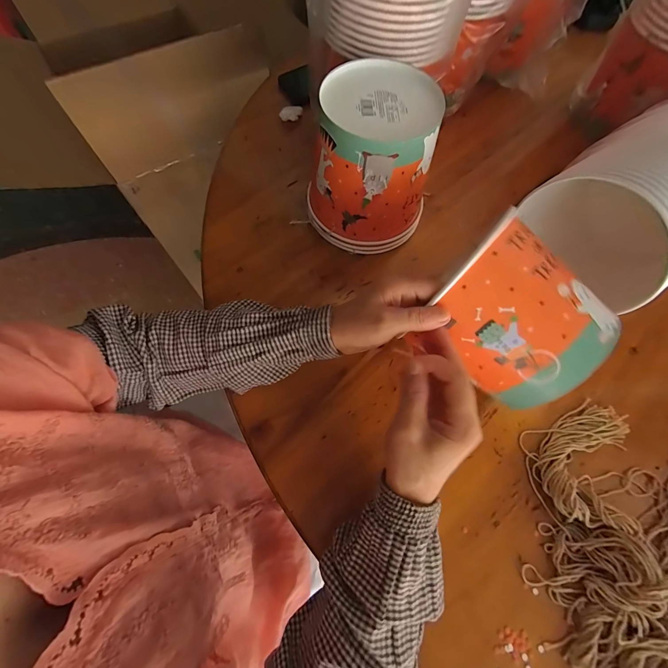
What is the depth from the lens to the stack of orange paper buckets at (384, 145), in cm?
38.4
